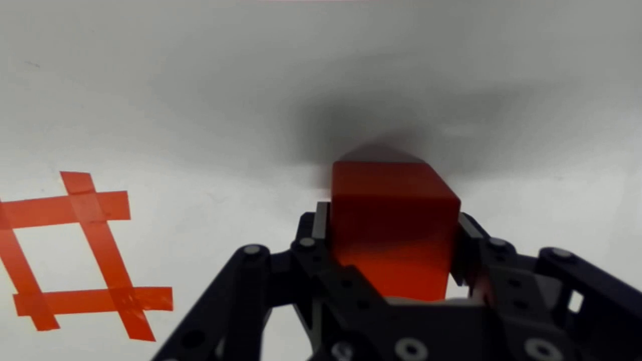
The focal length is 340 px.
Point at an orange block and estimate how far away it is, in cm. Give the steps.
Pixel: (401, 276)
Edge pixels: (330, 218), (458, 228)
Apparent size = √((458 − 330)² + (228 − 218)²) = 128 px
Actual size ≈ 5.1 cm
Depth = focal length × actual size ÷ apparent size = 340 × 5.1 ÷ 128 = 13.5 cm
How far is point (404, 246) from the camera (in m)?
0.140
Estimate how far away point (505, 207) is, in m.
0.182
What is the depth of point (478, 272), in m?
0.114
